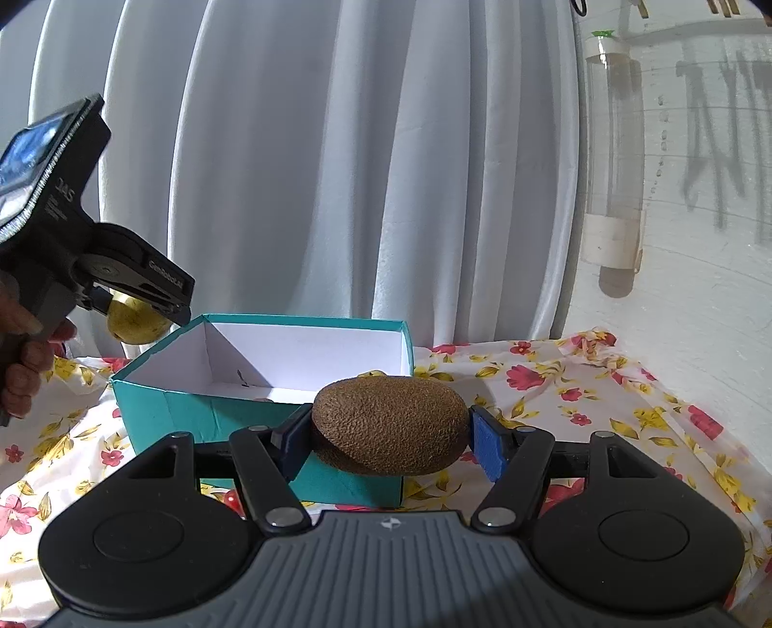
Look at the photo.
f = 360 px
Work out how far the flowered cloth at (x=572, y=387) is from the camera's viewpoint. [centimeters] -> 50.5 centimeters.
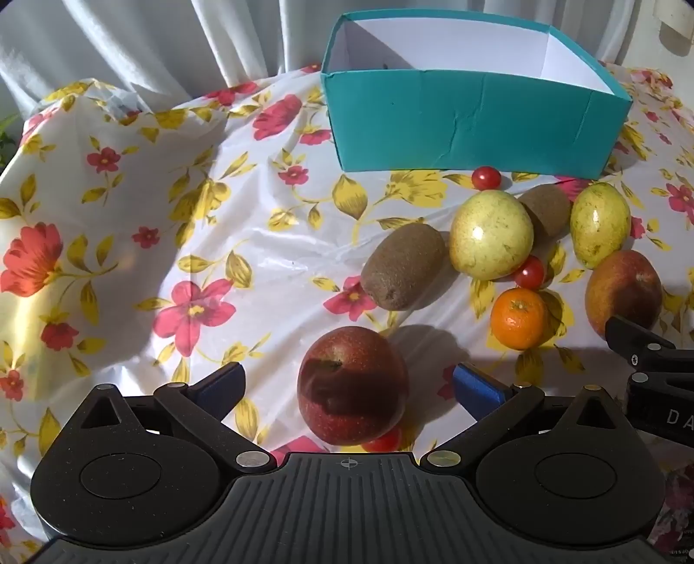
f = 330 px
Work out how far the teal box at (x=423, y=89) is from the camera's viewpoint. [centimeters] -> 21.1 centimeters.
